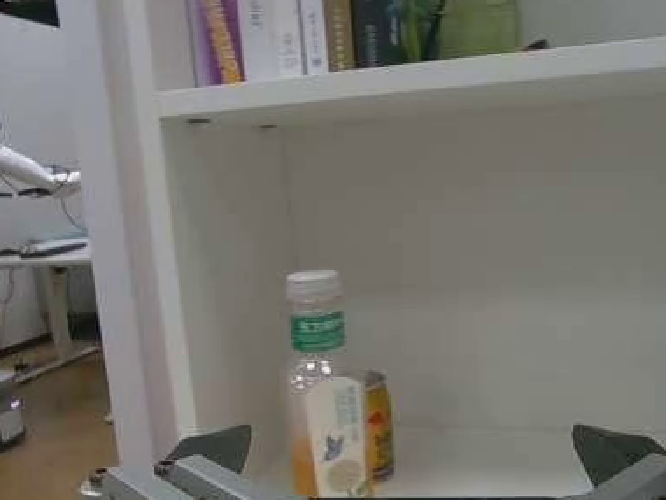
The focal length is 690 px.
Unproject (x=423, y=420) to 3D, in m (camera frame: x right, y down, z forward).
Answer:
(0.097, 0.183, 0.731)

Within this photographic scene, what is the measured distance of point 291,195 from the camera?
742 mm

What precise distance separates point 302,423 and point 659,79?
1.175ft

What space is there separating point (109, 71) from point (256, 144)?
0.240m

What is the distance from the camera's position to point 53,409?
3.228 metres

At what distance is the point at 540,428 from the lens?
690mm

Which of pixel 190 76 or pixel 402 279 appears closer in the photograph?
pixel 190 76

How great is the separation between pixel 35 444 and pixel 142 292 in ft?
7.617

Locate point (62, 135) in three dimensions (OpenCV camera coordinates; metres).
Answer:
(-1.793, -0.754, 4.724)

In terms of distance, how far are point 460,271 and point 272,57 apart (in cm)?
29.1

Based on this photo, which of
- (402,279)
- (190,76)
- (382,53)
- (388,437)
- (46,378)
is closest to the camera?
(382,53)

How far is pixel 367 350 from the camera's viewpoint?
0.741m

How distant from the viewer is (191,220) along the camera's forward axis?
550mm

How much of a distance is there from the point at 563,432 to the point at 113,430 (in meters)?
2.512

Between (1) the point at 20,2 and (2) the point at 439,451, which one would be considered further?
(1) the point at 20,2

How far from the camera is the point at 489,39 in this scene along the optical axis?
21.28 inches

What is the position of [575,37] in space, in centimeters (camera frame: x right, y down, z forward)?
(22.7, -19.8, 63.8)

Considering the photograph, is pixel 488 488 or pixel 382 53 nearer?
pixel 382 53

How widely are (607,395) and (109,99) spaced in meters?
0.627

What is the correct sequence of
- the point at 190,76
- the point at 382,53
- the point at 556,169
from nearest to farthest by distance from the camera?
1. the point at 382,53
2. the point at 190,76
3. the point at 556,169

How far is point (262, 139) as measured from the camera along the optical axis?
0.681 metres

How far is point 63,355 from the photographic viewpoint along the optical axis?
3.998 meters

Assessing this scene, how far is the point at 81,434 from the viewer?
9.469ft
